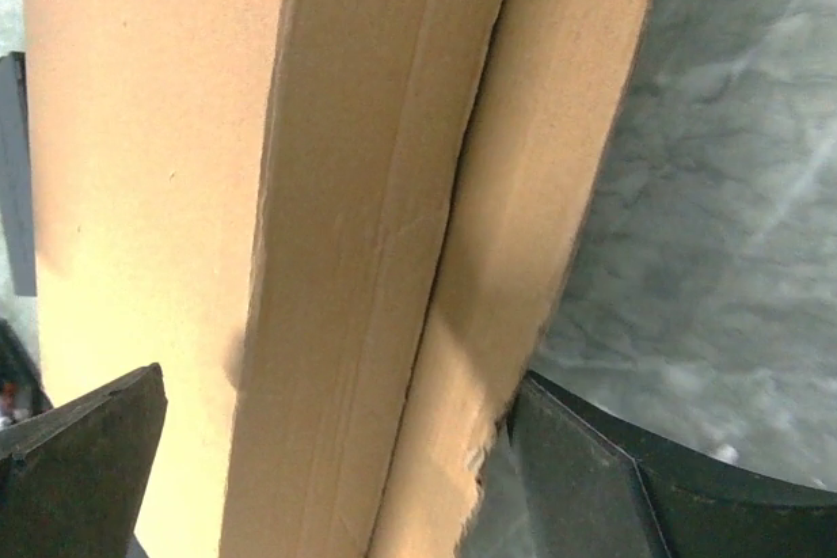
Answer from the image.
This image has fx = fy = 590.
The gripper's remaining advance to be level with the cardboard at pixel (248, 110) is 0.028 m.
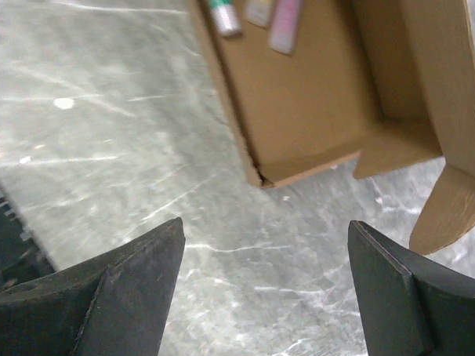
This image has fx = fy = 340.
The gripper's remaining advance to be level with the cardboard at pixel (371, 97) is 0.251 m.
